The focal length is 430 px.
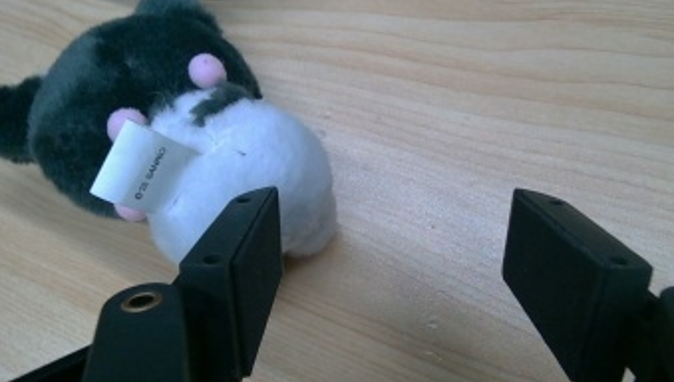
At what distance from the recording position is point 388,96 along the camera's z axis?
6.67 inches

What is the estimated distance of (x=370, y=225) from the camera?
146mm

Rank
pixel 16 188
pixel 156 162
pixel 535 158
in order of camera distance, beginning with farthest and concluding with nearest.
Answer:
pixel 16 188, pixel 535 158, pixel 156 162

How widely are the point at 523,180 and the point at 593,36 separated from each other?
0.243ft

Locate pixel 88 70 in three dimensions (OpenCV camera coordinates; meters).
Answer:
(-0.070, -0.034, 0.127)

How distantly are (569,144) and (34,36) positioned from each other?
237 millimetres

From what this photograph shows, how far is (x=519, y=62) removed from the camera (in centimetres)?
16.9

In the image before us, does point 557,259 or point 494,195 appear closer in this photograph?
point 557,259

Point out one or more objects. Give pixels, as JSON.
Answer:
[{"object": "plush toy", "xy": [166, 128]}]

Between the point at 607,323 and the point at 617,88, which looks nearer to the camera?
the point at 607,323

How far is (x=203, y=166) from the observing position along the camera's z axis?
10.2cm

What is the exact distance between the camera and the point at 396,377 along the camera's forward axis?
0.12 m

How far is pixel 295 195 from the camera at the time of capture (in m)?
0.11

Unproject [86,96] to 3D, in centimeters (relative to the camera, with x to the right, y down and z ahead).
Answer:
(-6.9, -2.6, 12.4)

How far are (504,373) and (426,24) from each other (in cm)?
13.9

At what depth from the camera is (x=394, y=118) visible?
0.540 feet

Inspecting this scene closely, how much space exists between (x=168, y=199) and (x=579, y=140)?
13.7cm

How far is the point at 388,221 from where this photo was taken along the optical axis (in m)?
0.15
